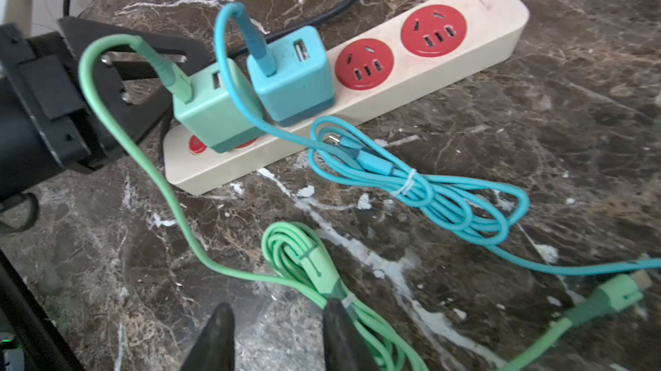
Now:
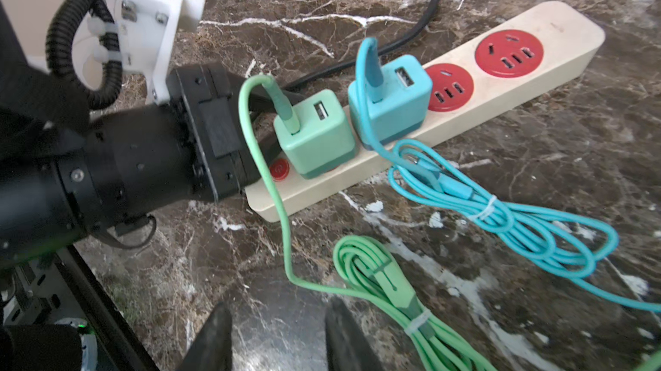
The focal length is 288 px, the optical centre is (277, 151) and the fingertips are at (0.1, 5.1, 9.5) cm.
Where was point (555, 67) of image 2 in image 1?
[476, 47]
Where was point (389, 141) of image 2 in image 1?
[303, 117]
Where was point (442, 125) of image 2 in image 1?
[358, 103]
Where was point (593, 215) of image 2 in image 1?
[510, 184]
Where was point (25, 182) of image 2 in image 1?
out of view
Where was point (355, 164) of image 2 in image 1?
[270, 140]
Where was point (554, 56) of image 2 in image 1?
[477, 35]
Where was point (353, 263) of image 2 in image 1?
[283, 251]
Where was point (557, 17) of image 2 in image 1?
out of view
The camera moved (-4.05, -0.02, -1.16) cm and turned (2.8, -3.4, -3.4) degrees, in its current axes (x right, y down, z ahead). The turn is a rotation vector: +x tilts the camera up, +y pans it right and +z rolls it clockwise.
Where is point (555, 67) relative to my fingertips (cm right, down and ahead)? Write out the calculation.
Same point in image 1: (476, 47)
Lens distortion: small
Without the rotation = (476, 47) rotated by (-2.8, 3.4, 3.4) degrees = (505, 71)
Parallax in x = 505 - 555 = -50 px
Pixels from centre = 505 - 277 = 228 px
Depth = (focal length × move right - pixels from centre × move ahead) / parallax = (288 × (-4.05) - 228 × (-1.16)) / (-50) = (-1166.4 - (-264.48)) / (-50) = -901.92 / (-50) = 18.0 cm
Right of the camera ≈ 17.4 cm
Down from the camera ≈ -5.0 cm
Offset = (right, down, depth) - fingertips = (17.4, -5.0, 18.0) - (0.1, 5.1, 9.5) = (17.3, -10.1, 8.5) cm
Would the fingertips close on that exact spot? no
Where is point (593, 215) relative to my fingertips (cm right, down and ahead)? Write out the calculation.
Same point in image 1: (510, 184)
Lens distortion: small
Without the rotation = (510, 184) rotated by (-2.8, 3.4, 3.4) degrees = (539, 216)
Parallax in x = 539 - 593 = -54 px
Pixels from centre = 539 - 277 = 262 px
Depth = (focal length × move right - pixels from centre × move ahead) / parallax = (288 × (-4.05) - 262 × (-1.16)) / (-54) = (-1166.4 - (-303.92)) / (-54) = -862.48 / (-54) = 16.0 cm
Right of the camera ≈ 17.6 cm
Down from the camera ≈ 3.3 cm
Offset = (right, down, depth) - fingertips = (17.6, 3.3, 16.0) - (0.1, 5.1, 9.5) = (17.5, -1.8, 6.5) cm
Would the fingertips close on that exact spot? no
